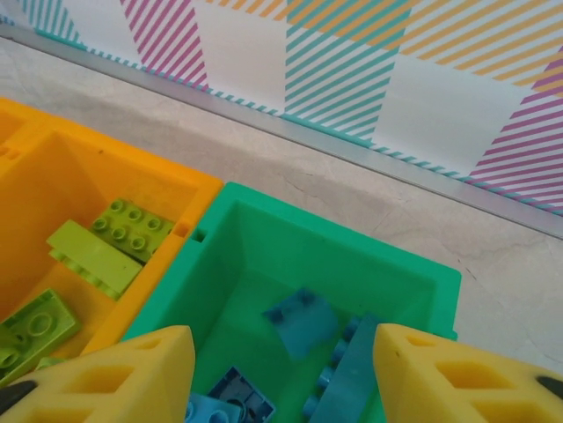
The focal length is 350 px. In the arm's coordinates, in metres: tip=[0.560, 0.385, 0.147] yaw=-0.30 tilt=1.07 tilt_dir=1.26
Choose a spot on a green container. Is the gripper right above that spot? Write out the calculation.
Green container: pixel (334, 229)
Spot straight below the gripper: (277, 401)
Offset right in the image ≈ 0.027 m
Offset up in the image ≈ 0.063 m
Image right, in the arm's axes = (cos(yaw), sin(yaw)) = (cos(-0.30), sin(-0.30)) = (0.955, -0.296)
Image up, in the arm's axes = (-sin(yaw), cos(yaw)) = (0.296, 0.955)
Move = offset right · image right + offset up · image up = 0.027 · (0.955, -0.296) + 0.063 · (0.296, 0.955) = (0.044, 0.052) m
Target = tip + move = (0.560, 0.385) + (0.044, 0.052) = (0.604, 0.437) m
Distance to move = √(0.044² + 0.052²) = 0.068 m
Lined up (within 0.02 m)? 0.068 ≥ 0.02, so no
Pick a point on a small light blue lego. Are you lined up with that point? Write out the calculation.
Small light blue lego: pixel (303, 322)
Spot straight below the gripper: (277, 401)
Offset right in the image ≈ 0.015 m
Offset up in the image ≈ 0.037 m
Image right, in the arm's axes = (cos(yaw), sin(yaw)) = (cos(-0.30), sin(-0.30)) = (0.955, -0.296)
Image up, in the arm's axes = (-sin(yaw), cos(yaw)) = (0.296, 0.955)
Move = offset right · image right + offset up · image up = 0.015 · (0.955, -0.296) + 0.037 · (0.296, 0.955) = (0.025, 0.031) m
Target = tip + move = (0.560, 0.385) + (0.025, 0.031) = (0.585, 0.416) m
Distance to move = √(0.025² + 0.031²) = 0.040 m
Lined up (within 0.02 m)? 0.040 ≥ 0.02, so no
